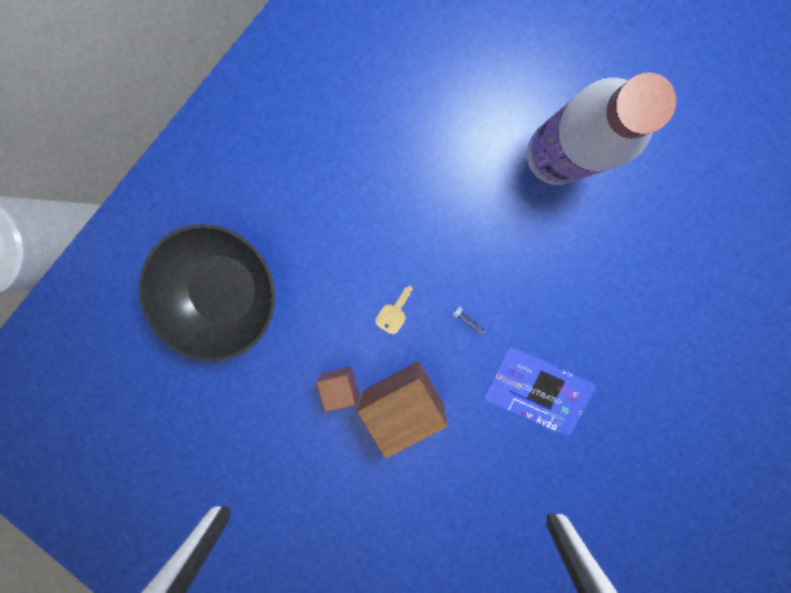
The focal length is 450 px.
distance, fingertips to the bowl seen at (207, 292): 0.325 m
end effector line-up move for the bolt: right: 0.059 m / up: 0.001 m
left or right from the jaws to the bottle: right
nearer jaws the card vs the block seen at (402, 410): the block
